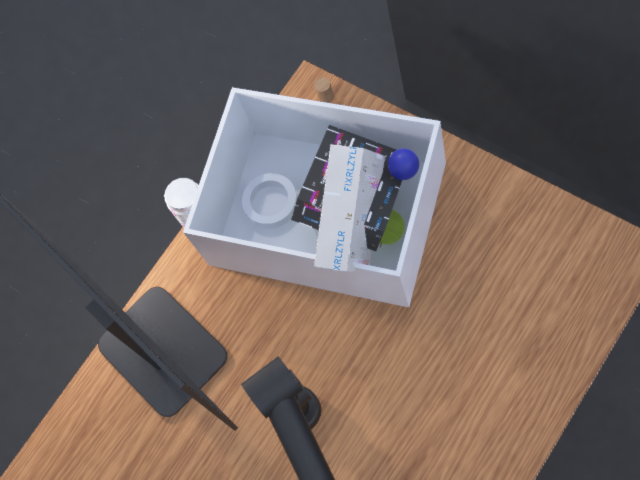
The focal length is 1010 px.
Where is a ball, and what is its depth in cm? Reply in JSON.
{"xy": [403, 164], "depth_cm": 178.7}
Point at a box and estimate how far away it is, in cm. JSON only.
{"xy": [347, 207], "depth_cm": 168.3}
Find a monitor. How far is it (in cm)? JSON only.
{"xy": [159, 326], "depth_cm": 192.1}
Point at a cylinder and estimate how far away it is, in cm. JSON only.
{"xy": [324, 90], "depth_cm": 200.6}
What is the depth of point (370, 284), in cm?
179.1
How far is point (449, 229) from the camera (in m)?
1.902
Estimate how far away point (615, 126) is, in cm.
220.6
